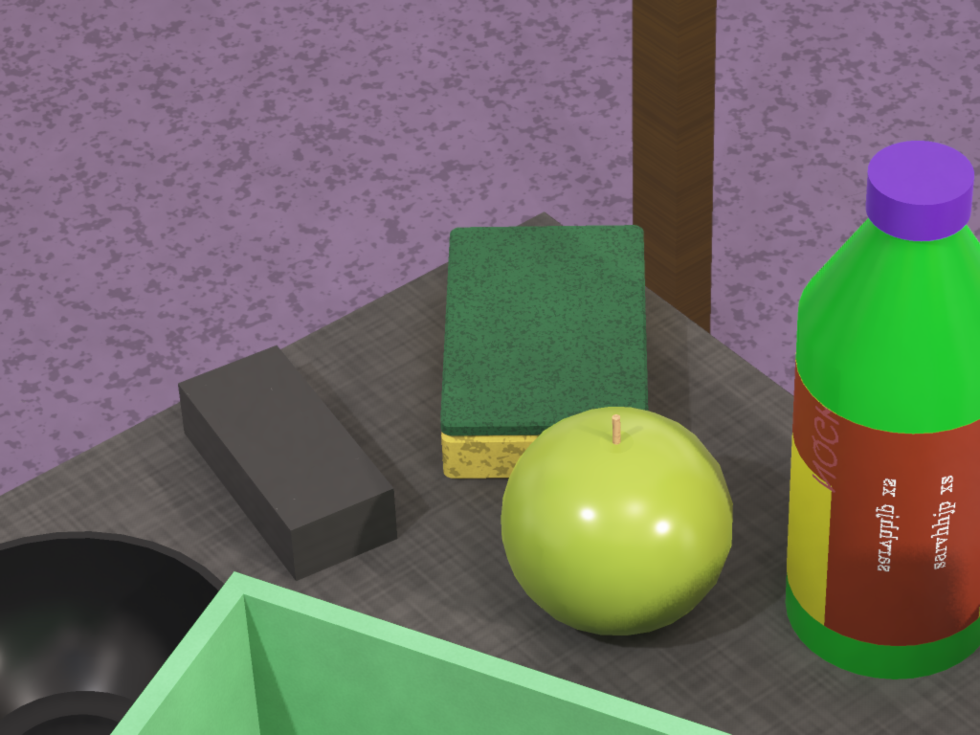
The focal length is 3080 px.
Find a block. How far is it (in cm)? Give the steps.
Location: (288, 462)
Edges: (235, 499), (339, 421)
Size in pixels = √((339 − 235)² + (499 − 421)²) = 130 px
Real size ≈ 4.3 cm
Depth = focal length × real size ÷ size in pixels = 3080 × 4.3 ÷ 130 = 101.9 cm
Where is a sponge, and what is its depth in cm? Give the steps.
Location: (537, 336)
Edges: (444, 353), (646, 350)
Size in pixels = √((646 − 444)² + (353 − 350)²) = 202 px
Real size ≈ 6.8 cm
Depth = focal length × real size ÷ size in pixels = 3080 × 6.8 ÷ 202 = 103.7 cm
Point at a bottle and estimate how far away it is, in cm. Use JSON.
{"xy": [891, 429], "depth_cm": 89.3}
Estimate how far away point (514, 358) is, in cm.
104.2
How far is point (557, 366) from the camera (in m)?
1.039
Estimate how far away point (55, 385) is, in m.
2.286
